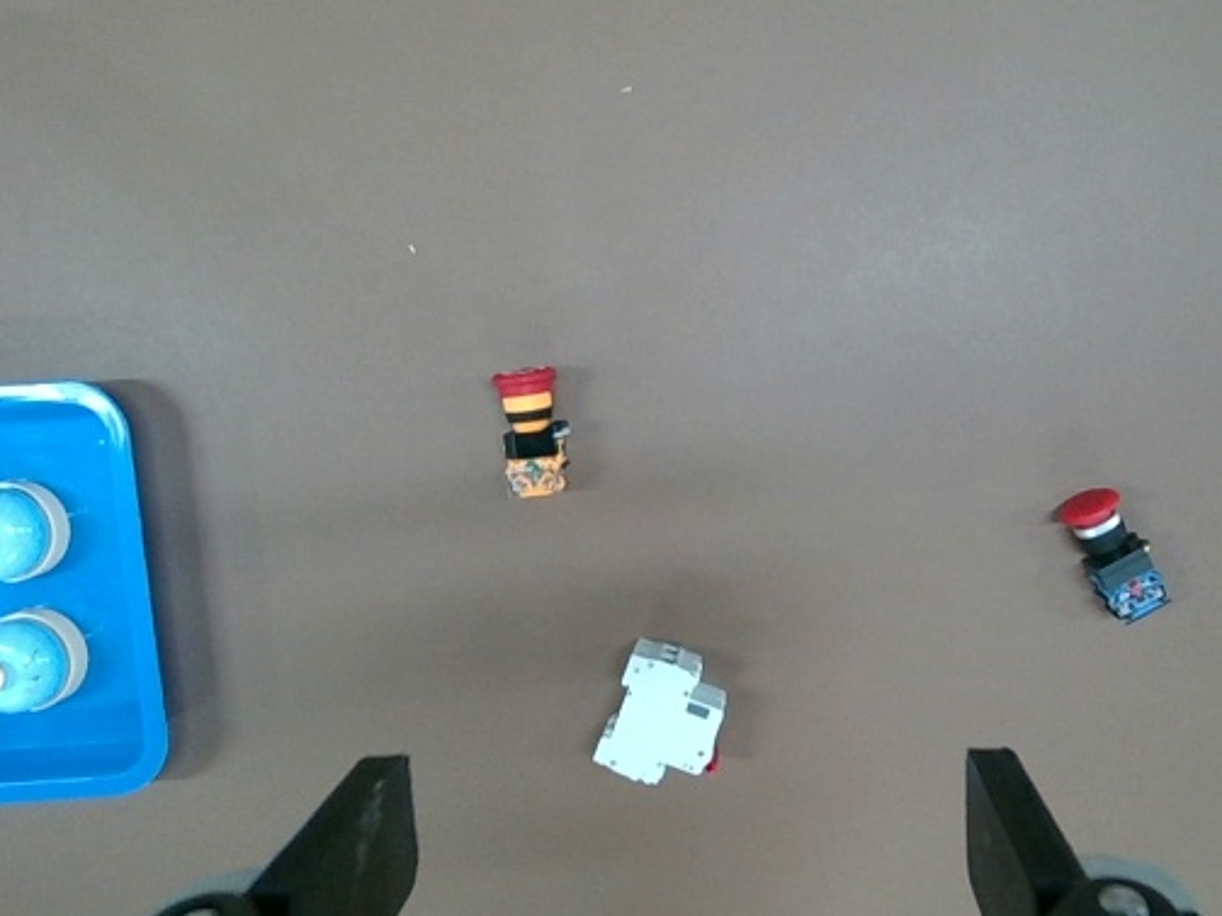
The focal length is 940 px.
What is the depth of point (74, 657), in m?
0.599
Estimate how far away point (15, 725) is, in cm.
61.8
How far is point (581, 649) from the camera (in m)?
0.611
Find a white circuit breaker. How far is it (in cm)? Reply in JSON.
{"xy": [666, 725], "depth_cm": 57.8}
